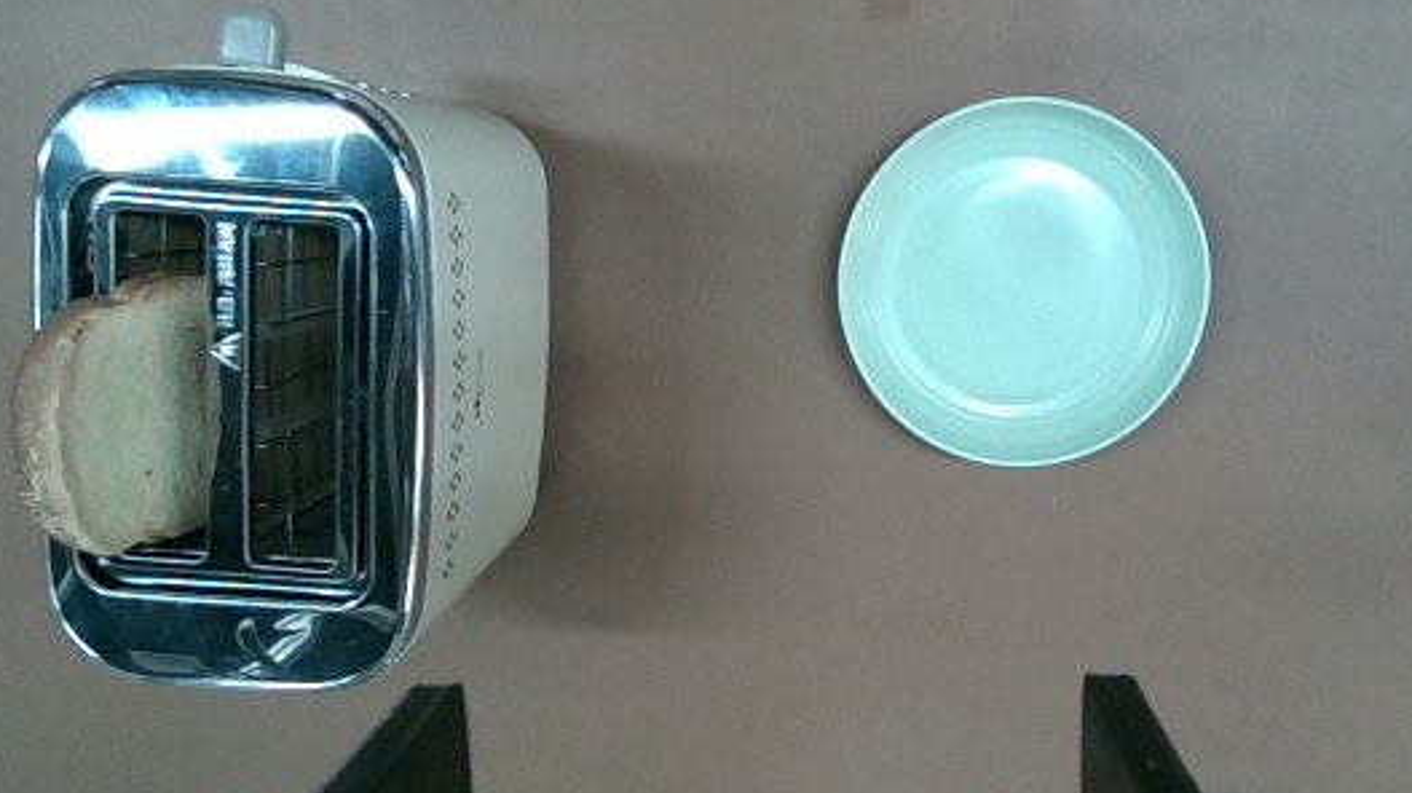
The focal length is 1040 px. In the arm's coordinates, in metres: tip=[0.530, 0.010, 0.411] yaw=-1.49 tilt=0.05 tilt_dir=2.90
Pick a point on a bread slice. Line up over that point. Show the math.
Bread slice: pixel (116, 395)
Going straight down, the gripper lands at: (840, 329)
Error right in the image ≈ -0.265 m
Error up in the image ≈ 0.005 m (as if seen from straight overhead; perspective puts the point's pixel below the landing spot)
Image right, in the arm's axes = (cos(yaw), sin(yaw)) = (cos(-1.49), sin(-1.49)) = (0.081, -0.997)
Image up, in the arm's axes = (-sin(yaw), cos(yaw)) = (0.997, 0.081)
Move = error right × image right + error up × image up = -0.265 × (0.081, -0.997) + 0.005 × (0.997, 0.081) = (-0.016, 0.265) m
New position = tip + move = (0.530, 0.010) + (-0.016, 0.265) = (0.514, 0.275) m
Distance to move = √((-0.016)² + 0.265²) = 0.265 m
Lined up to begin with (within 0.02 m)? 0.265 ≥ 0.02, so no
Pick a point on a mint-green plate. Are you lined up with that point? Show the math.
Mint-green plate: pixel (1027, 245)
Going straight down, the gripper lands at: (840, 329)
Error right in the image ≈ 0.103 m
Error up in the image ≈ 0.043 m
Image right, in the arm's axes = (cos(yaw), sin(yaw)) = (cos(-1.49), sin(-1.49)) = (0.081, -0.997)
Image up, in the arm's axes = (-sin(yaw), cos(yaw)) = (0.997, 0.081)
Move = error right × image right + error up × image up = 0.103 × (0.081, -0.997) + 0.043 × (0.997, 0.081) = (0.051, -0.099) m
New position = tip + move = (0.530, 0.010) + (0.051, -0.099) = (0.581, -0.089) m
Distance to move = √(0.051² + (-0.099)²) = 0.111 m
Lined up (within 0.02 m)? 0.111 ≥ 0.02, so no
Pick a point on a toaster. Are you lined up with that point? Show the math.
Toaster: pixel (360, 221)
Going straight down, the gripper lands at: (840, 329)
Error right in the image ≈ -0.178 m
Error up in the image ≈ 0.068 m
Image right, in the arm's axes = (cos(yaw), sin(yaw)) = (cos(-1.49), sin(-1.49)) = (0.081, -0.997)
Image up, in the arm's axes = (-sin(yaw), cos(yaw)) = (0.997, 0.081)
Move = error right × image right + error up × image up = -0.178 × (0.081, -0.997) + 0.068 × (0.997, 0.081) = (0.053, 0.183) m
New position = tip + move = (0.530, 0.010) + (0.053, 0.183) = (0.583, 0.193) m
Distance to move = √(0.053² + 0.183²) = 0.191 m
Lined up (within 0.02 m)? 0.191 ≥ 0.02, so no
